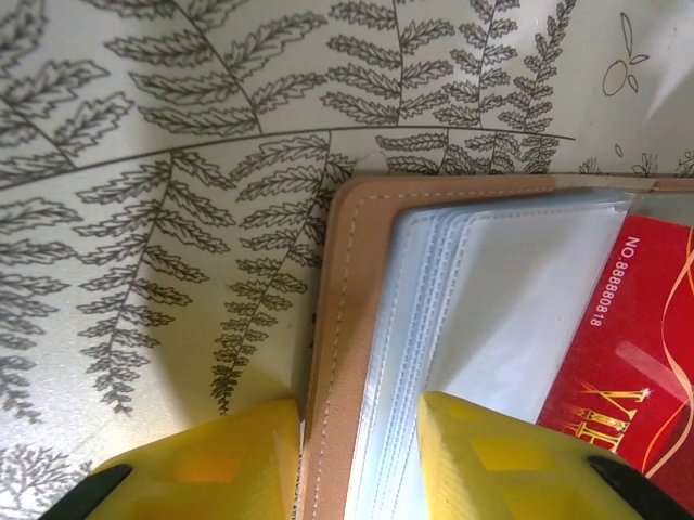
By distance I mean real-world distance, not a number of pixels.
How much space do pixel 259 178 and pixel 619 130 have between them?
9.6 cm

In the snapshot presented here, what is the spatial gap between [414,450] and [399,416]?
0.65 inches

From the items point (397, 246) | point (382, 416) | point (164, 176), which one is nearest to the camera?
point (164, 176)

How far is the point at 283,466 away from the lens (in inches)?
3.02

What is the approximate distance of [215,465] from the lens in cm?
7.2

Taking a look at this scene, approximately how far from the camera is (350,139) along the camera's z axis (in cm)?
7.1

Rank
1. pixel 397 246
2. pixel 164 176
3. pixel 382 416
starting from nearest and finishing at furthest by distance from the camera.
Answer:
1. pixel 164 176
2. pixel 397 246
3. pixel 382 416

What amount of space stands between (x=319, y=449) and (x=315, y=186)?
2.40 inches

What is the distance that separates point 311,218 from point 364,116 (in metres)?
0.019

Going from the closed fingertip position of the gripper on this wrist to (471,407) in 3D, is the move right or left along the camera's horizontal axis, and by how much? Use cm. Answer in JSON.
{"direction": "right", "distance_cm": 2.1}

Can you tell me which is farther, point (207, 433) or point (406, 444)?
point (406, 444)

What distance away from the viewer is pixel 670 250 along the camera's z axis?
0.106 meters

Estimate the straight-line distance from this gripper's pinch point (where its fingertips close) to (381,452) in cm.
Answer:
2.1

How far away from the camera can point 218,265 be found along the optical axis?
69 mm

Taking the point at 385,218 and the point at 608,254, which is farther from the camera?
the point at 608,254

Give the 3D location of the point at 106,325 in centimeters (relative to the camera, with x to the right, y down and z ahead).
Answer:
(-3.7, 1.0, 6.4)

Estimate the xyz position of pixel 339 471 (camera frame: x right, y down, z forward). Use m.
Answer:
(-0.003, 0.052, 0.103)

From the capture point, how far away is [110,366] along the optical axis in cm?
6.7

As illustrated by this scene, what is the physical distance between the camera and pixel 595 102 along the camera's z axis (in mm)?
99

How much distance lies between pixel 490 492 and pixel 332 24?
6.9 centimetres

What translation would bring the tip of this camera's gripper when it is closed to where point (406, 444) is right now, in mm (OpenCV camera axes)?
(13, 14, 16)

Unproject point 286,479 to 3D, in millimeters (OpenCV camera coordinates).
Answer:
(-12, 42, 80)

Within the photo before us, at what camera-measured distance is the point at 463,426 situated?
0.074 m

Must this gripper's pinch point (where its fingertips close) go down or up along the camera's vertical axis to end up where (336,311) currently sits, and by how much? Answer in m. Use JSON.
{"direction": "up", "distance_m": 0.025}

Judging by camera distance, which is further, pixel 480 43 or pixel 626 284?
pixel 626 284

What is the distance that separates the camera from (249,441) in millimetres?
71

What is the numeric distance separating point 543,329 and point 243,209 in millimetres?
88
